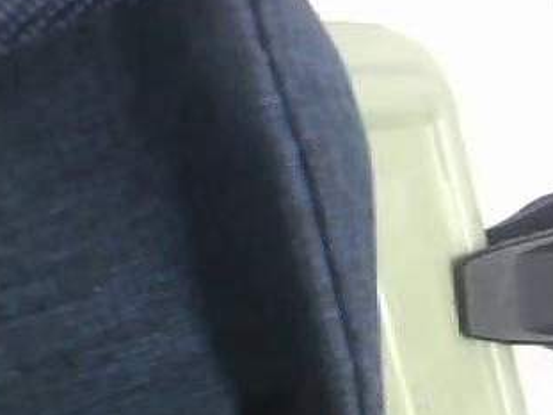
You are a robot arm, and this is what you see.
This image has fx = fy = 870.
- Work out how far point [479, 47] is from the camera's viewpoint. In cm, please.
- 68.2cm
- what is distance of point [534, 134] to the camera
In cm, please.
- 68.6cm
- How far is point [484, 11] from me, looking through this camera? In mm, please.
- 709mm
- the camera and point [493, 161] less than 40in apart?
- yes
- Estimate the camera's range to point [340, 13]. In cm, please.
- 57.9cm
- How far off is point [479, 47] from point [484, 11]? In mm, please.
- 44mm
